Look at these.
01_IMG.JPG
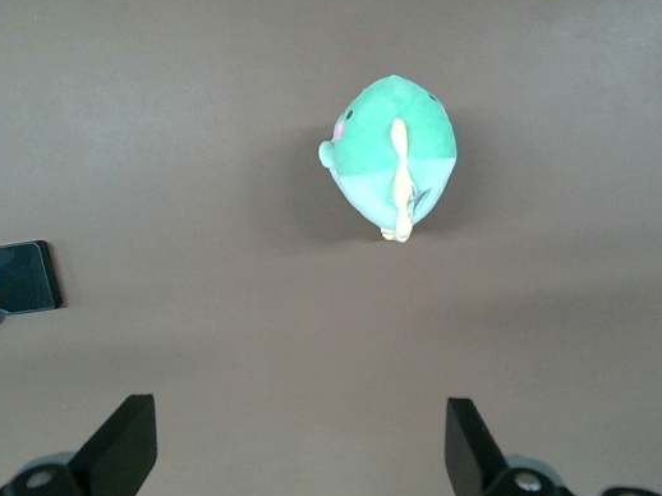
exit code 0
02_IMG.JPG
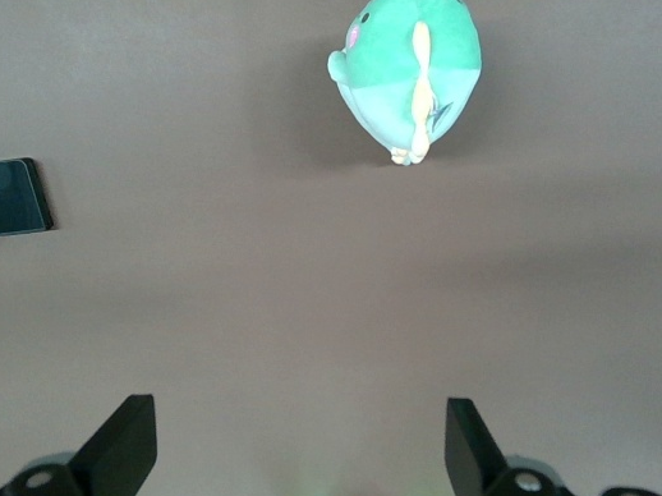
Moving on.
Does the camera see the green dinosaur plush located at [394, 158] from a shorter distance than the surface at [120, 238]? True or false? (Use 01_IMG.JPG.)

True.

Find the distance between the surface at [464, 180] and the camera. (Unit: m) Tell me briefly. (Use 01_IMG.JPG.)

Somewhere near 0.559 meters.

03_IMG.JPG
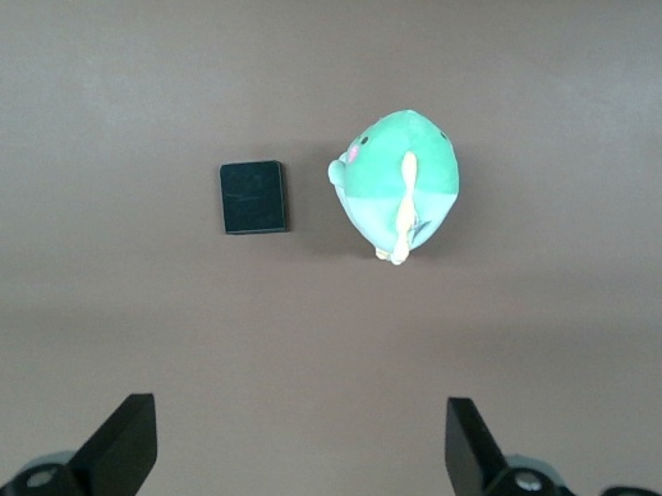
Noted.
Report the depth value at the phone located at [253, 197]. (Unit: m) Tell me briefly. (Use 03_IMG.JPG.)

I'd say 0.580 meters.

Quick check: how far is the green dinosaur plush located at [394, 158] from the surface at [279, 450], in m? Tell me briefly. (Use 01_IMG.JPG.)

Roughly 0.431 meters in a straight line.

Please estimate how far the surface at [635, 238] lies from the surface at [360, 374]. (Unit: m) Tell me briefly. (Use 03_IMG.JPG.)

It's about 0.379 meters.

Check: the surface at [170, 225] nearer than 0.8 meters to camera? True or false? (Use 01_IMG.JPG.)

True.

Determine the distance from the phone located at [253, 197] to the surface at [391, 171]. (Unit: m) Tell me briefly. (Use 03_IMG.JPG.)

It's about 0.219 meters.

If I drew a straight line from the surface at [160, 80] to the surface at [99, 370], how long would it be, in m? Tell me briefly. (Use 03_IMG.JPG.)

Approximately 0.375 meters.

